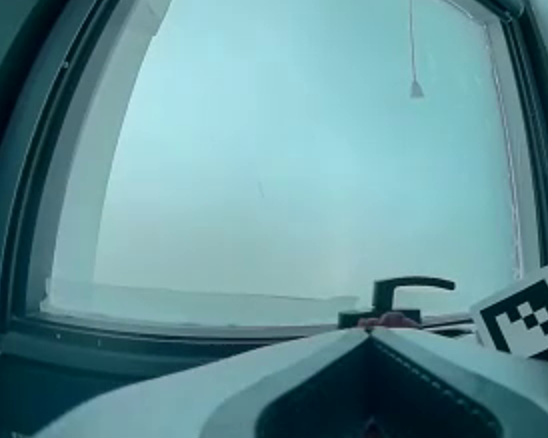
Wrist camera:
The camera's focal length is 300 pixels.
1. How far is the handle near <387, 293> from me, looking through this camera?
roughly 0.365 metres
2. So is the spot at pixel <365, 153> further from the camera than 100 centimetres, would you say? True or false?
false
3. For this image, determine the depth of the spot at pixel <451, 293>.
roughly 0.433 metres
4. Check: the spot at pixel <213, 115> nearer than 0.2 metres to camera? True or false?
false
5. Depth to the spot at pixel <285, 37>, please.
roughly 0.418 metres
